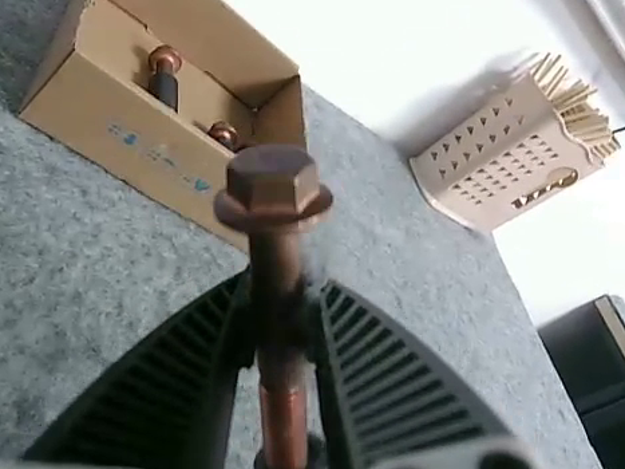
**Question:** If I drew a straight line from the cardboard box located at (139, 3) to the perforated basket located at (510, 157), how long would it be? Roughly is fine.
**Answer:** 40 centimeters

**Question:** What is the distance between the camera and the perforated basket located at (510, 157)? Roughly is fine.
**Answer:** 61 centimeters

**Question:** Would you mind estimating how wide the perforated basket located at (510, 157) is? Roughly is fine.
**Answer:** 15 centimeters

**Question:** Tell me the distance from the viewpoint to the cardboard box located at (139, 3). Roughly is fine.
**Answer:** 39 centimeters

